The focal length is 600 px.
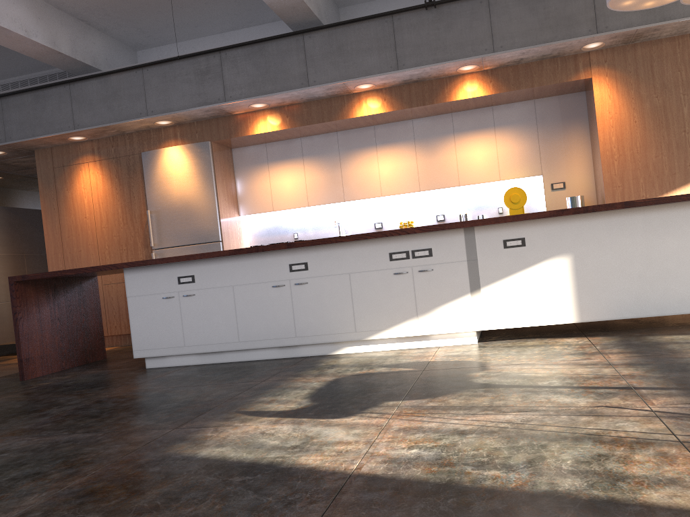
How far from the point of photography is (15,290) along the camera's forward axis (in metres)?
5.46

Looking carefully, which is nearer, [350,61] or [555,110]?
[350,61]

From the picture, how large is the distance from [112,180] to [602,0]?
6.07 m

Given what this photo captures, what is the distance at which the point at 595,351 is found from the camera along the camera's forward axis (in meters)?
3.83

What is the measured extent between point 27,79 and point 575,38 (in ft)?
24.5

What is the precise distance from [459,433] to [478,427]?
101mm

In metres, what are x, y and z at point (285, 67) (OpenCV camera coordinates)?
(-0.94, -2.26, 6.61)

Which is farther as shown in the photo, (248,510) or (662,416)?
(662,416)

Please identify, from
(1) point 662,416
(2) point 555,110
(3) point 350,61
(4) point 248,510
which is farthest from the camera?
(2) point 555,110

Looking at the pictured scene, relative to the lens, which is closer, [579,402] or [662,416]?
[662,416]

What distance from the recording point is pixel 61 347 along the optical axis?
19.5 feet

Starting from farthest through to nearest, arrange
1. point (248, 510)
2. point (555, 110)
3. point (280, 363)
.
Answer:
1. point (555, 110)
2. point (280, 363)
3. point (248, 510)

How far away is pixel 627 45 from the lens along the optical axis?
20.5 feet

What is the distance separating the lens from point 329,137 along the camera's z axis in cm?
759

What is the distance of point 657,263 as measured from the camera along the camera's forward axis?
14.2 ft

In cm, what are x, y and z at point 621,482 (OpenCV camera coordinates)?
(73, 61, 174)

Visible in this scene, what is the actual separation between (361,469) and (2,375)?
17.6ft

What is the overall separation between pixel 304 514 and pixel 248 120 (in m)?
6.20

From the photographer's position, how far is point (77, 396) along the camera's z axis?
428cm

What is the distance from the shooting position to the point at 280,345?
501 cm

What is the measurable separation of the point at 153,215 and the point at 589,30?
544cm

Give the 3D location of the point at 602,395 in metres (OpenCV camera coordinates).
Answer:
(1.06, 0.57, 2.73)

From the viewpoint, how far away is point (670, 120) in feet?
20.3
